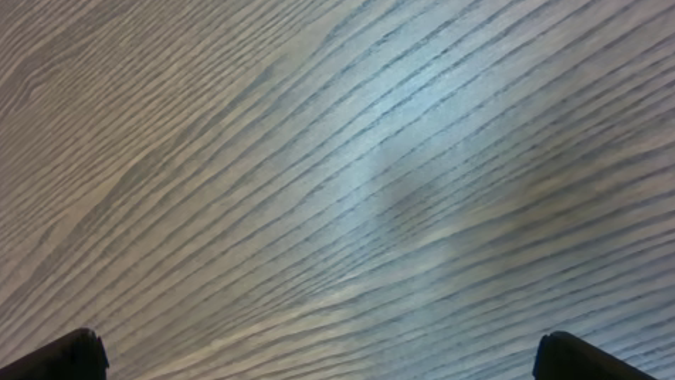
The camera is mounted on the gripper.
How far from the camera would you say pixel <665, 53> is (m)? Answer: Measured from the camera, pixel <665, 53> is 0.199 metres away.
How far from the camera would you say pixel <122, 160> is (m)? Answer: Measured from the camera, pixel <122, 160> is 0.283 metres away.
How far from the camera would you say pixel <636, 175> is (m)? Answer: Measured from the camera, pixel <636, 175> is 0.208 metres away.
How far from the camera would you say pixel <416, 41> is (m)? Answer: Measured from the camera, pixel <416, 41> is 0.226 metres away.
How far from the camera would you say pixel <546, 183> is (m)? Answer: Measured from the camera, pixel <546, 183> is 0.218 metres away.
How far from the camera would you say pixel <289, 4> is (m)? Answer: Measured from the camera, pixel <289, 4> is 0.241 metres away.
